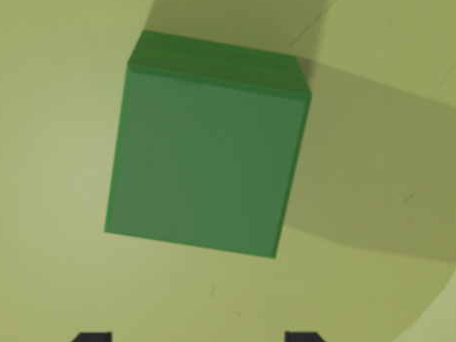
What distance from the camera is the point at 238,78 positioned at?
0.15m

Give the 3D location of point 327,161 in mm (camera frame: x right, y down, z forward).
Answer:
(25, -2, 189)

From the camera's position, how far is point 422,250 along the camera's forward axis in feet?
0.65

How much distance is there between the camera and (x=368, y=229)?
196 millimetres

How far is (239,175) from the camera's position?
0.15 metres

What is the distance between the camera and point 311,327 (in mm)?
206

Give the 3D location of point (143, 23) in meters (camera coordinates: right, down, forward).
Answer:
(-0.020, -0.034, 0.176)

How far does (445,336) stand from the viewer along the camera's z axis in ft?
0.67

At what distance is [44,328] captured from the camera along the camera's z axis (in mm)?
206

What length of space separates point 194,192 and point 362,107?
0.05m

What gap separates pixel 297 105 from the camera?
0.479ft

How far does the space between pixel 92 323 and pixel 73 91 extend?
64 mm

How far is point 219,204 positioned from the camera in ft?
0.50

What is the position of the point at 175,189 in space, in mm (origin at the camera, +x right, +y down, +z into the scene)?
(-11, 4, 152)

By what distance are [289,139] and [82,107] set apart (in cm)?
5.9
